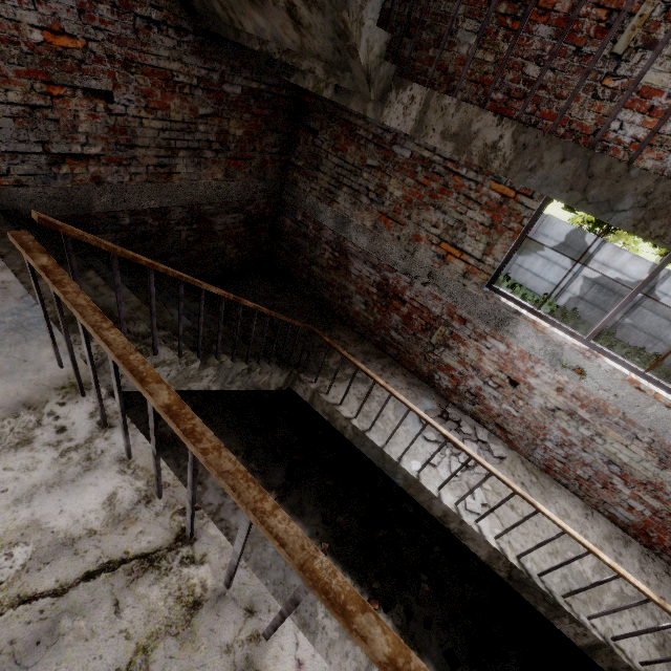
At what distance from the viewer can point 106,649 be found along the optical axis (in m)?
1.18

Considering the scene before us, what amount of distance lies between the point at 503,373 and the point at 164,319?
4.24 meters

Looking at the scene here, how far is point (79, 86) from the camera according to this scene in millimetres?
3094

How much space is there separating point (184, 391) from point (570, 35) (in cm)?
690

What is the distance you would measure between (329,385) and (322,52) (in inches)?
136

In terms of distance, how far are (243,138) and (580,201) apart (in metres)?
4.23

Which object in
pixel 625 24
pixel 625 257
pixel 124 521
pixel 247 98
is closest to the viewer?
pixel 124 521

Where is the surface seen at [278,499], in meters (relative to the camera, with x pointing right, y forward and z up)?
(-0.88, 5.16, -2.53)

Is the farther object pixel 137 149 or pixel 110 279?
pixel 137 149

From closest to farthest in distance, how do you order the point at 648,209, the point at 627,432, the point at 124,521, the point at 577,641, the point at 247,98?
the point at 124,521
the point at 648,209
the point at 577,641
the point at 627,432
the point at 247,98

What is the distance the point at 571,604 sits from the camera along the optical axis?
3.46 metres

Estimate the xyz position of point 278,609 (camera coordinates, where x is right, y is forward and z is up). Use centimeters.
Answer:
(-24, 140, -114)

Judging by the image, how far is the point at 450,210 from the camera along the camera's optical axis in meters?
4.24

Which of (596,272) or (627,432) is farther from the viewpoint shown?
(596,272)

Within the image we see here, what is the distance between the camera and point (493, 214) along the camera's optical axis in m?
3.97

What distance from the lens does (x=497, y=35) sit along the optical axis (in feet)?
11.1

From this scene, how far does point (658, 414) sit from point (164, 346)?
16.7ft

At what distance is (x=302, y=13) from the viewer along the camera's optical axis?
7.80ft

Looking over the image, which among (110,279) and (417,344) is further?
(417,344)

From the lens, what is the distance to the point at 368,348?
223 inches

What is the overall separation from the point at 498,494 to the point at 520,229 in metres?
3.24

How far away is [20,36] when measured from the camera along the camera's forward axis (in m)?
2.67

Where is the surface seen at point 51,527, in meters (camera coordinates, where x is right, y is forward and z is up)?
(-1.17, 1.38, -0.79)
